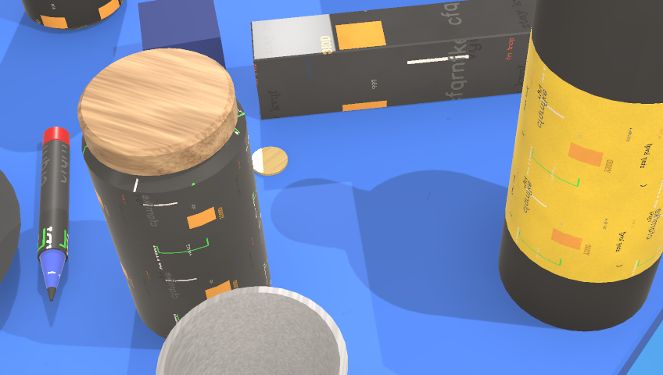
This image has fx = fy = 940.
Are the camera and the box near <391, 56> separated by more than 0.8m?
no

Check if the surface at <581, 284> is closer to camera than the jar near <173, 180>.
no

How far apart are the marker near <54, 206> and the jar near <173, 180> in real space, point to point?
0.159m

